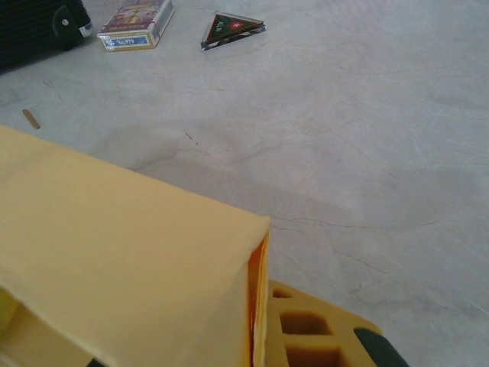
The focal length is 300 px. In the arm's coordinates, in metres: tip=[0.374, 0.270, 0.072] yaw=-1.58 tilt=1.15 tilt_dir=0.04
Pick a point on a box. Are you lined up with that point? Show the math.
Box: pixel (138, 24)
Spot straight below the gripper: (260, 340)
Offset right in the image ≈ -0.115 m
Offset up in the image ≈ 0.300 m
Image right, in the arm's axes = (cos(yaw), sin(yaw)) = (cos(-1.58), sin(-1.58)) = (-0.009, -1.000)
Image up, in the arm's axes = (-sin(yaw), cos(yaw)) = (1.000, -0.009)
Move = offset right * image right + offset up * image up = -0.115 * (-0.009, -1.000) + 0.300 * (1.000, -0.009) = (0.301, 0.112) m
New position = tip + move = (0.374, 0.270) + (0.301, 0.112) = (0.675, 0.382) m
Length of the move = sqrt(0.301^2 + 0.112^2) = 0.321 m
Lined up (within 0.02 m)? 0.321 >= 0.02, so no
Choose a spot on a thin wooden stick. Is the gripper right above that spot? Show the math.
Thin wooden stick: pixel (26, 112)
Spot straight below the gripper: (260, 340)
Offset right in the image ≈ -0.209 m
Offset up in the image ≈ 0.195 m
Image right, in the arm's axes = (cos(yaw), sin(yaw)) = (cos(-1.58), sin(-1.58)) = (-0.009, -1.000)
Image up, in the arm's axes = (-sin(yaw), cos(yaw)) = (1.000, -0.009)
Move = offset right * image right + offset up * image up = -0.209 * (-0.009, -1.000) + 0.195 * (1.000, -0.009) = (0.197, 0.207) m
New position = tip + move = (0.374, 0.270) + (0.197, 0.207) = (0.571, 0.477) m
Length of the move = sqrt(0.197^2 + 0.207^2) = 0.286 m
Lined up (within 0.02 m)? 0.286 >= 0.02, so no
